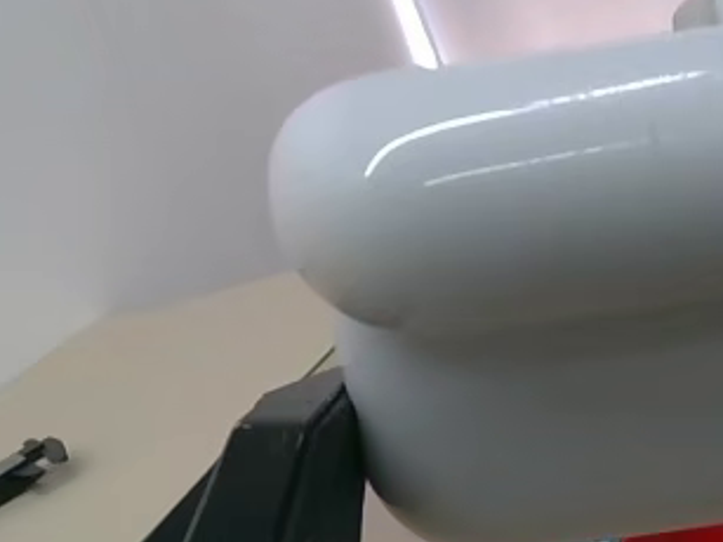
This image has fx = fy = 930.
[request] Determine the distance from point column 538, row 78 to point column 215, row 505.
A. 4 cm
B. 7 cm
C. 17 cm
D. 11 cm
[reply] A
[request] Could you estimate how far point column 406, row 300 is from the camera?
A. 4 cm
B. 8 cm
C. 2 cm
[reply] B
[request] Find the depth of point column 538, row 78.
A. 7 cm
B. 12 cm
[reply] A
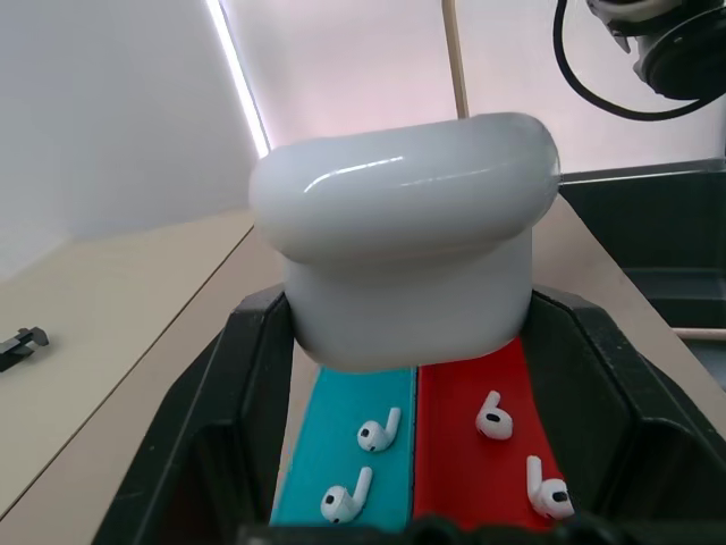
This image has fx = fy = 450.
[request] Determine the distance from point column 518, row 480 to point column 281, row 393.
A. 3 cm
B. 32 cm
C. 7 cm
D. 15 cm
[reply] D
[request] Could you estimate how far point column 281, row 393 is from the camera?
A. 14 cm
B. 24 cm
C. 8 cm
D. 41 cm
[reply] C
[request] Find the depth of point column 518, row 480.
A. 19 cm
B. 184 cm
C. 87 cm
D. 41 cm
[reply] A
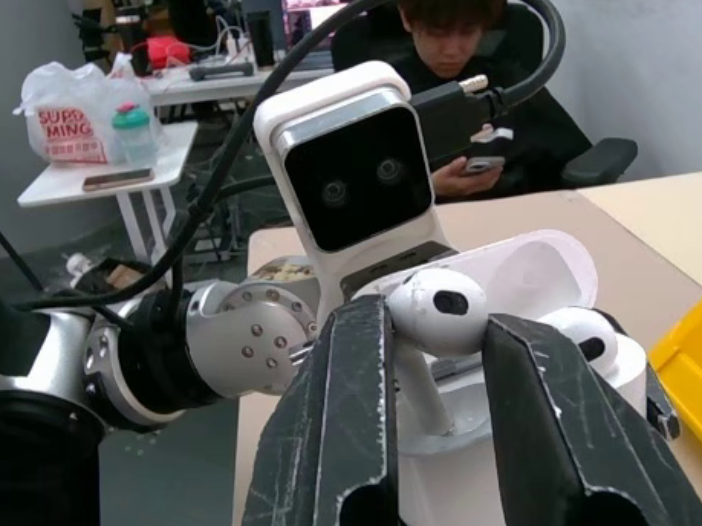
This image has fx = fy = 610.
[request] Determine the distance from point column 175, row 311 to point column 337, row 94.
A. 27 cm
B. 15 cm
[reply] B
[request] Could you estimate how far point column 448, row 133 is from the camera?
A. 19 cm
B. 28 cm
[reply] A
[request] Find the depth of point column 511, row 263.
A. 12 cm
B. 23 cm
[reply] A
